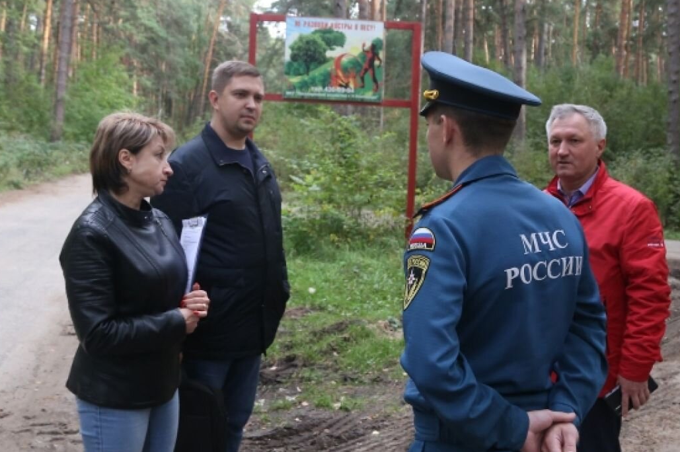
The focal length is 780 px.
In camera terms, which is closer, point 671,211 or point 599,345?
point 599,345

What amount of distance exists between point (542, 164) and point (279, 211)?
58.9ft

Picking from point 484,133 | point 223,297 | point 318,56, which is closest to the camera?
point 484,133

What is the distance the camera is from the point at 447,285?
1.98 metres

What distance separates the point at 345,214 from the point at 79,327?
370 inches

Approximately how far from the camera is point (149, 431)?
3.03m

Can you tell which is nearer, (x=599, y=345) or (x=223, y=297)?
(x=599, y=345)

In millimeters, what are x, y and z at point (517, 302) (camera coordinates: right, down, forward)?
(473, 205, 2088)

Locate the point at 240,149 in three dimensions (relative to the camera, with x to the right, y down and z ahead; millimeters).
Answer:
(-477, -370, 3758)

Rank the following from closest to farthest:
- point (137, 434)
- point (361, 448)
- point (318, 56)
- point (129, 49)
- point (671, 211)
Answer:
point (137, 434) → point (361, 448) → point (318, 56) → point (671, 211) → point (129, 49)

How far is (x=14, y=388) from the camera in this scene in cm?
608

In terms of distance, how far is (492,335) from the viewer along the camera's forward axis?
6.91 ft

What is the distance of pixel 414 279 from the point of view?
2057 millimetres

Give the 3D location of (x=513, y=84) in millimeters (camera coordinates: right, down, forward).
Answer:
(502, -411, 2257)

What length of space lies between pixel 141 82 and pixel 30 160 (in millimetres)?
27302

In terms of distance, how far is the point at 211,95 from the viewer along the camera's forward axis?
12.9ft

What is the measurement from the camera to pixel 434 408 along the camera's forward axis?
6.56 ft

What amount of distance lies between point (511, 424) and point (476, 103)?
86 cm

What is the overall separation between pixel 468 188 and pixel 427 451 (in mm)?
732

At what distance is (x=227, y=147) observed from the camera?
3685 millimetres

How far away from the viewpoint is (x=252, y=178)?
371cm

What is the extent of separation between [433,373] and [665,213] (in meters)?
17.9

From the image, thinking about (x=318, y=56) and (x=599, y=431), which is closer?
(x=599, y=431)
